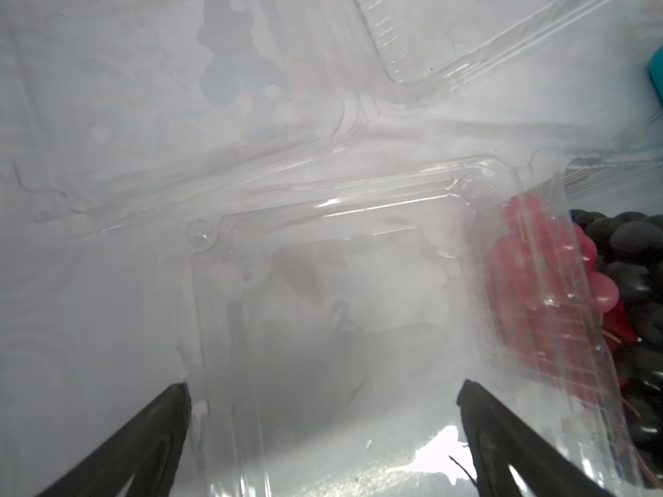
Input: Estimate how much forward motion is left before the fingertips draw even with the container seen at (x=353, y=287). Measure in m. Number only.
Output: 0.047
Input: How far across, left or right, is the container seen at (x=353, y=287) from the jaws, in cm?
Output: right 1.2
